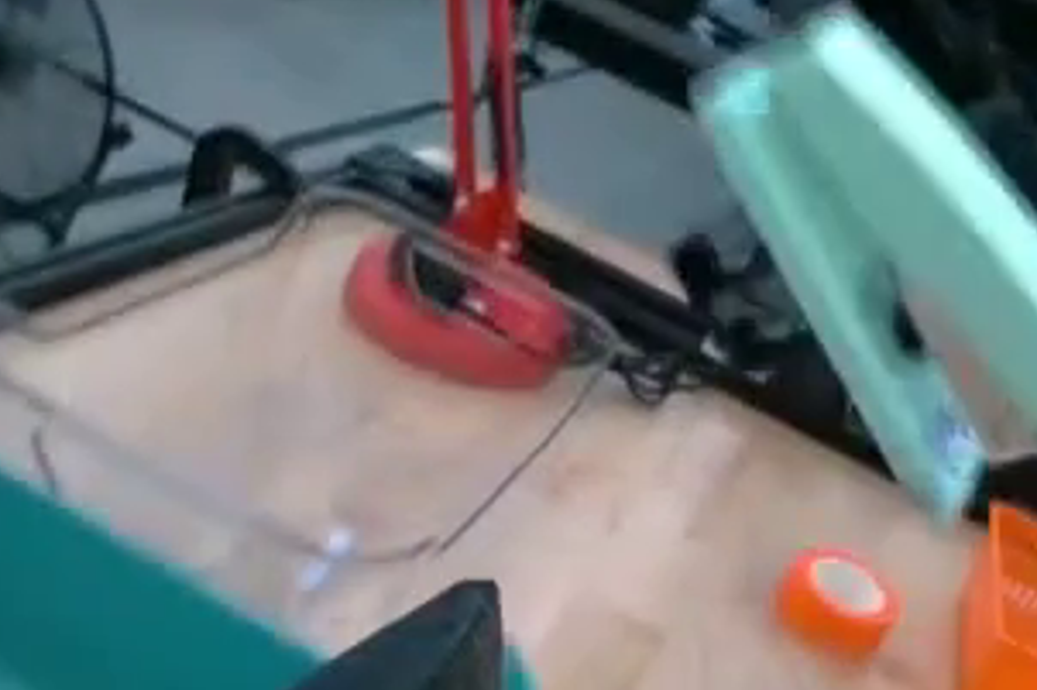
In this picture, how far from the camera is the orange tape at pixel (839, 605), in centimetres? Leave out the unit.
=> 56.9
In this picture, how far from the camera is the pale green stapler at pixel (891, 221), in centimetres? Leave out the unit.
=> 24.0
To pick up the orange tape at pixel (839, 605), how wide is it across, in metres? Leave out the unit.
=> 0.059
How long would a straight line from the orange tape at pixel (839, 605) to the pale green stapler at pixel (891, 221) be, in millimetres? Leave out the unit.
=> 358
